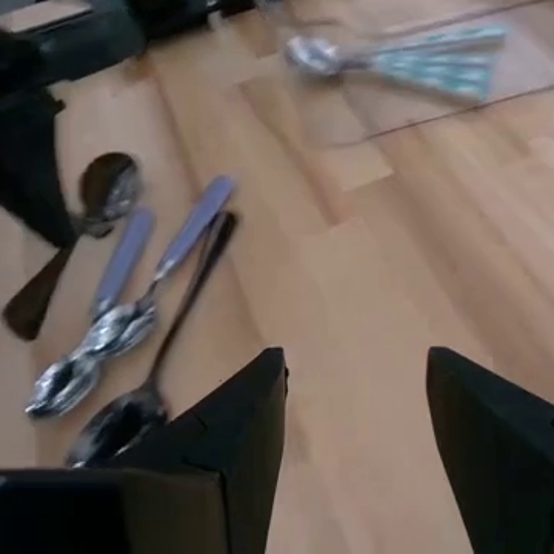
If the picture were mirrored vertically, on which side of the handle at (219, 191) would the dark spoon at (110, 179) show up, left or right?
Left.
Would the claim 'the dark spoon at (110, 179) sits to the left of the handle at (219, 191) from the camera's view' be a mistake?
No.
